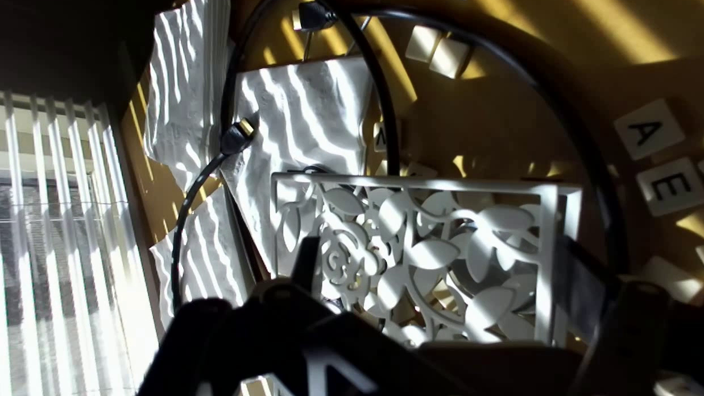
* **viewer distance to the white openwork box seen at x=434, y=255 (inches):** 7.0
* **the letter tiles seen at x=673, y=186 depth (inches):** 6.6
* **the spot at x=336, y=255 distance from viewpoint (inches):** 8.6
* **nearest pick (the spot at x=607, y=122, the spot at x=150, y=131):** spot at x=607, y=122
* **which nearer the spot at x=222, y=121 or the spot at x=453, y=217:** spot at x=453, y=217
